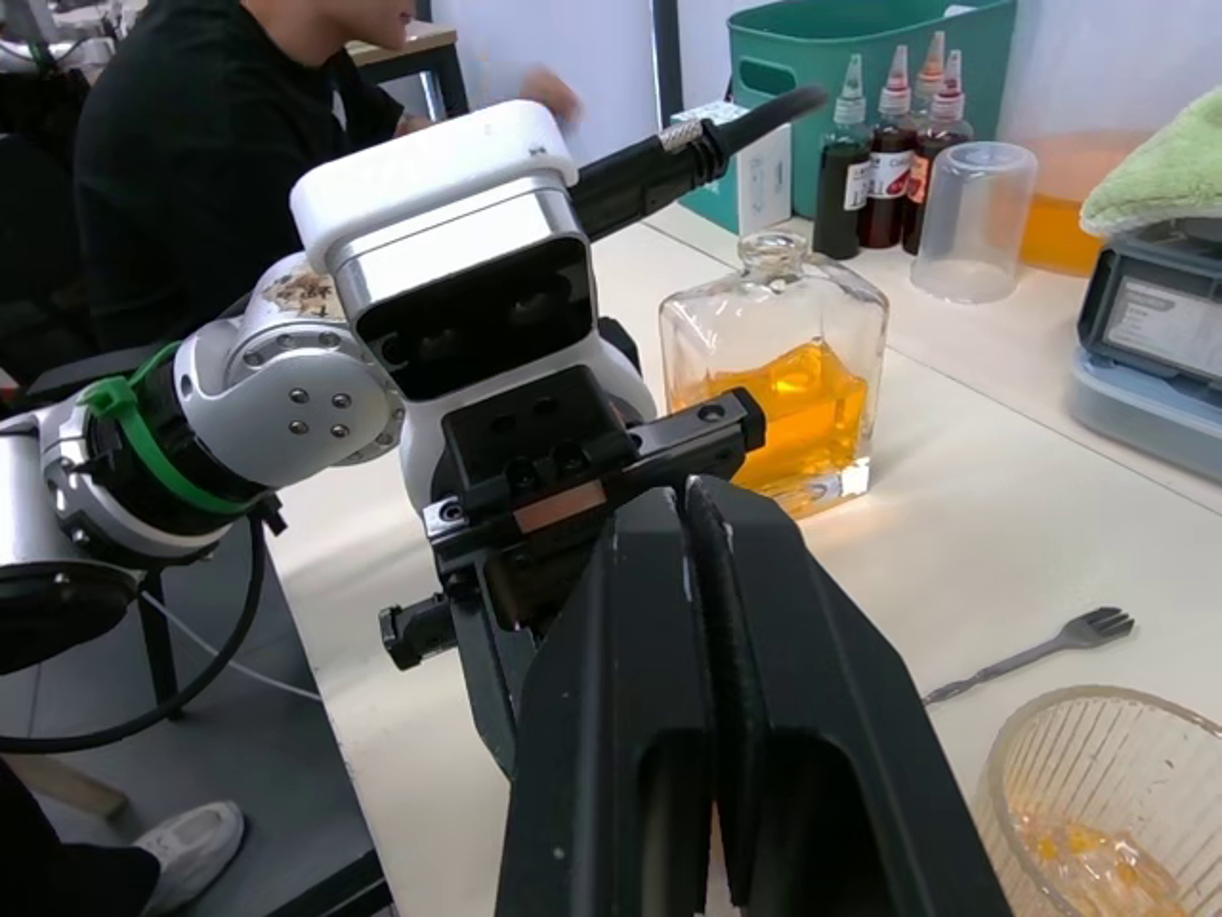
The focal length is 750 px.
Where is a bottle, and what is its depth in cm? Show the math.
Position in the image: (846, 144)
Endpoints: (821, 153), (869, 158)
Size in pixels = √((869 - 821)² + (158 - 153)²) = 48 px
True size ≈ 3.5 cm
Distance from the camera = focal length × true size / size in pixels = 750 × 3.5 / 48 = 54.7 cm
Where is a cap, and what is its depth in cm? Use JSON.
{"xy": [850, 106], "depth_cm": 54.9}
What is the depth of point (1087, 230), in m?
0.401
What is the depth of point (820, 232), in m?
0.591
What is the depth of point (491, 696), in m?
0.128
